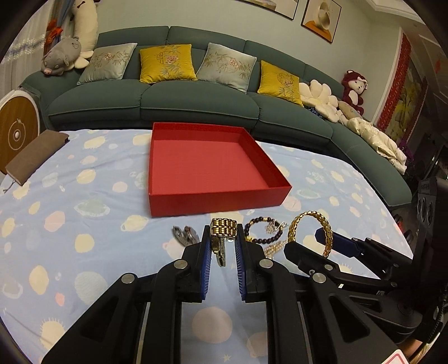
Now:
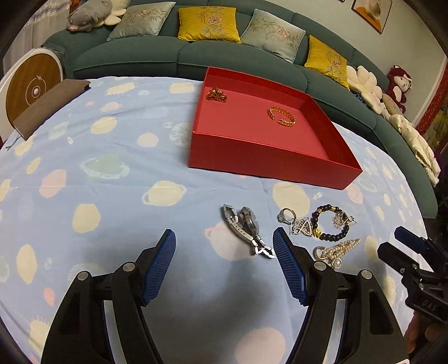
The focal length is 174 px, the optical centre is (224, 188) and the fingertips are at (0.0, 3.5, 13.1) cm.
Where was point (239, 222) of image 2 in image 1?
[184, 236]
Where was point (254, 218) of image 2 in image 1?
[194, 233]
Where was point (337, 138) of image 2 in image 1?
[270, 165]
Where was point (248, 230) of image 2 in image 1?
[190, 241]
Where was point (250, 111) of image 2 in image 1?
[193, 155]
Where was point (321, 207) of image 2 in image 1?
[253, 219]
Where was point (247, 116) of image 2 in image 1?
[190, 160]
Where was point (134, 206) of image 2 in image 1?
[115, 233]
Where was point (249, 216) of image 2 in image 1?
[189, 231]
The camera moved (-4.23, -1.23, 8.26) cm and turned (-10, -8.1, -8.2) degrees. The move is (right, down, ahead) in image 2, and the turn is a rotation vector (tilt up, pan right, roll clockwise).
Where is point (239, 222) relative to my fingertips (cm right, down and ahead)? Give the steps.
In image 1: (184, 236)
Lens distortion: too large to triangulate
Depth by eye: about 15.9 cm
Right of the camera = (x - centre x) * depth / focal length = (239 - 224) * 15.9 / 174 = 1.4 cm
Down from the camera = (y - centre y) * depth / focal length = (222 - 188) * 15.9 / 174 = 3.1 cm
From the fingertips = (right, down, depth) - fingertips = (1.4, 3.1, 15.9) - (0.0, 3.5, 13.1) = (1.4, -0.4, 2.8) cm
Between the fingers? no
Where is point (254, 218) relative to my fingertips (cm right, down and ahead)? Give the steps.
In image 1: (194, 233)
Lens distortion: too large to triangulate
Depth by eye: about 16.2 cm
Right of the camera = (x - centre x) * depth / focal length = (254 - 224) * 16.2 / 174 = 2.8 cm
Down from the camera = (y - centre y) * depth / focal length = (218 - 188) * 16.2 / 174 = 2.8 cm
From the fingertips = (right, down, depth) - fingertips = (2.8, 2.8, 16.2) - (0.0, 3.5, 13.1) = (2.8, -0.7, 3.1) cm
Between the fingers? no
